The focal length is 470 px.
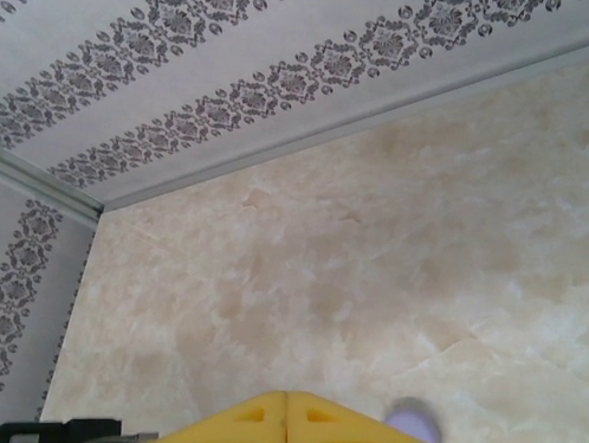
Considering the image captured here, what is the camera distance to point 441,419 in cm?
36.9

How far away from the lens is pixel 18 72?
58.6 cm

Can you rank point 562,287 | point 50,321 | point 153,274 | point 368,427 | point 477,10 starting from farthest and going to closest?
point 50,321 → point 153,274 → point 477,10 → point 562,287 → point 368,427

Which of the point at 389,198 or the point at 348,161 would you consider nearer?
the point at 389,198

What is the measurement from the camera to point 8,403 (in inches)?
27.77

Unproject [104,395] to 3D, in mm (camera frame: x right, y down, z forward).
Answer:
(-258, 235, 615)

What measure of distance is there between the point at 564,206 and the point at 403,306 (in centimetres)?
15.9

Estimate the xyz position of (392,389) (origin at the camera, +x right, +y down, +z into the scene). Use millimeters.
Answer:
(85, 147, 403)

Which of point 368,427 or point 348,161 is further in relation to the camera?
point 348,161

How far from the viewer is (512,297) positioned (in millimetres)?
381

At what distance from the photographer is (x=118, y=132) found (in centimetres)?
67.8

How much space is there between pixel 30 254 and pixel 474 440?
2.424 ft

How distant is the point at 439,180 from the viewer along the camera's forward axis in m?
0.470

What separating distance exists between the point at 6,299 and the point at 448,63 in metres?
0.735

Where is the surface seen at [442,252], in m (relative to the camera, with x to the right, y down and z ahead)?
(0.138, 0.029, 0.433)

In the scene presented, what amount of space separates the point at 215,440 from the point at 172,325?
0.558m

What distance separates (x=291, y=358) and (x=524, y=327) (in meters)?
0.222

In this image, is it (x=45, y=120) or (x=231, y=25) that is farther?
(x=45, y=120)

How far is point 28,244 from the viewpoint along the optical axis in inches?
30.77

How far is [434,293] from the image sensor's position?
420 mm

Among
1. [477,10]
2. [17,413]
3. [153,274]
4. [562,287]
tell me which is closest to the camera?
[562,287]

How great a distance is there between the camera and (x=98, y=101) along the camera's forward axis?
62.1cm

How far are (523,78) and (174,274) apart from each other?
18.93 inches
